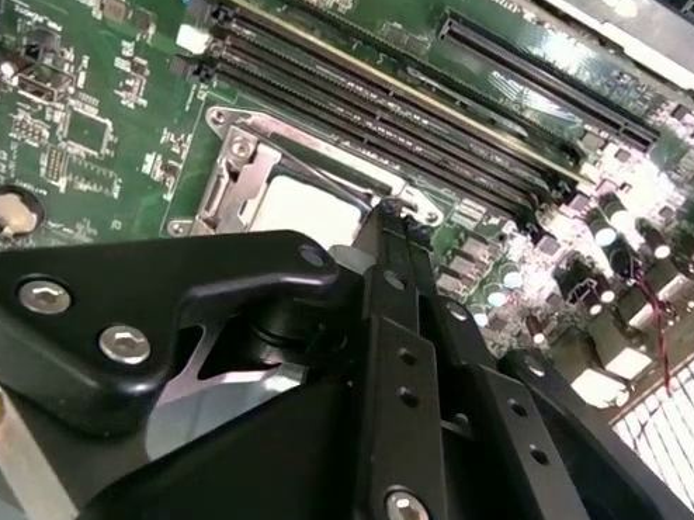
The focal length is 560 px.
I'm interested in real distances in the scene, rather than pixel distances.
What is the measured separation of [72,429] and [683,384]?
0.764 feet

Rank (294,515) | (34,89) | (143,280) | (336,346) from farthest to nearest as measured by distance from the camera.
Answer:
(34,89) → (336,346) → (143,280) → (294,515)

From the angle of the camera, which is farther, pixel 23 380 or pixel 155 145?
pixel 155 145

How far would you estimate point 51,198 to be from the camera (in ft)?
0.78

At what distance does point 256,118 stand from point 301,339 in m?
0.13

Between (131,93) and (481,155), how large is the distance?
5.30 inches

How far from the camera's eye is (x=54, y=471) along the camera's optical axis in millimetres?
64

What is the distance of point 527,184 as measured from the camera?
21.9 cm

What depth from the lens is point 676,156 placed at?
8.45 inches

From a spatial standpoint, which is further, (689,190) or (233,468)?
(689,190)

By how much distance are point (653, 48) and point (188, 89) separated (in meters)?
0.15

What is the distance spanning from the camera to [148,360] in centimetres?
7.2

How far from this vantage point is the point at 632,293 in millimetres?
247

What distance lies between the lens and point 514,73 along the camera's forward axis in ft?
0.63

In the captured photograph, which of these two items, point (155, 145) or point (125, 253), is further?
point (155, 145)

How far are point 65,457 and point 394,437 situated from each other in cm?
4.1

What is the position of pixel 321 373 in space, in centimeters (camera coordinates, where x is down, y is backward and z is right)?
(2.1, -10.5, -0.5)

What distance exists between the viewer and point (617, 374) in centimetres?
24.4

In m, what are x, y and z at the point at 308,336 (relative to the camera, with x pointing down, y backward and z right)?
(0.015, -0.111, -0.008)

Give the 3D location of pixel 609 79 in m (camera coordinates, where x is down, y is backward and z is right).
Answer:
(-0.064, -0.200, 0.093)

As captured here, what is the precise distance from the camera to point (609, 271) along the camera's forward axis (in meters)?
0.24

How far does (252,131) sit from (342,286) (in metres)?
0.12

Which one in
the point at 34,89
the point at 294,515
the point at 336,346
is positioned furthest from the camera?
the point at 34,89
